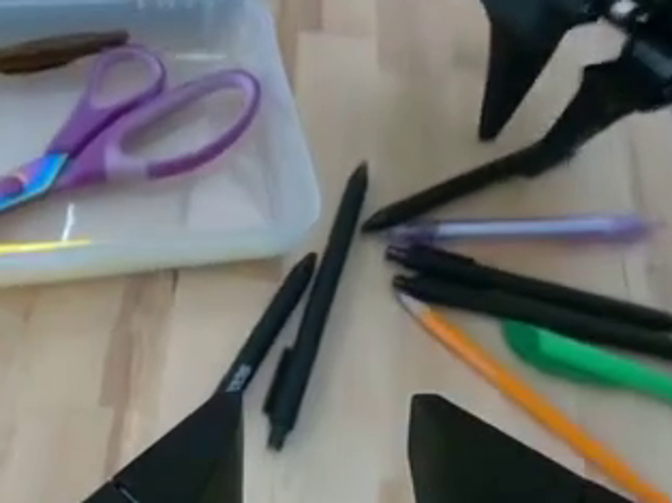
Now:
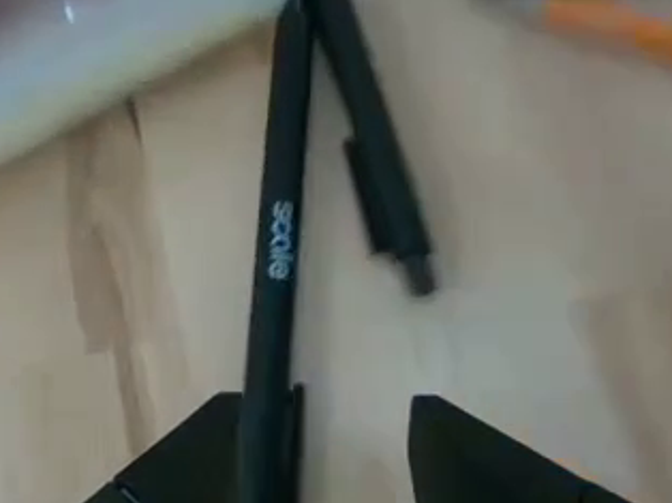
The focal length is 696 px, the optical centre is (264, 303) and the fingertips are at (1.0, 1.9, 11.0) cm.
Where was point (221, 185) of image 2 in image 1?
[212, 338]
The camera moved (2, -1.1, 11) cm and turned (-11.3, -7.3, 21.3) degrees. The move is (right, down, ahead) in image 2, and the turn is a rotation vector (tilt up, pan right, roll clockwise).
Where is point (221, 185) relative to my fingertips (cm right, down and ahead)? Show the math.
In image 1: (212, 338)
Lens distortion: small
Corrected for the turn = (212, 338) rotated by (11.3, 7.3, -21.3) degrees = (290, 203)
Shift in x = 290 - 221 = 69 px
Pixels from centre = 290 - 264 = 26 px
Depth = (focal length * move right - pixels from centre * move ahead) / shift = (696 * 2 - 26 * 11) / 69 = (1392 - 286) / 69 = 1106 / 69 = 16.0 cm
Right of the camera = (x - centre x) * depth / focal length = (221 - 264) * 16.0 / 696 = -1.0 cm
Down from the camera = (y - centre y) * depth / focal length = (185 - 303) * 16.0 / 696 = -2.7 cm
From the fingertips = (right, down, depth) - fingertips = (-1.0, -2.7, 16.0) - (1.0, 1.9, 11.0) = (-2.0, -4.6, 5.0) cm
Would the fingertips close on that exact spot? no
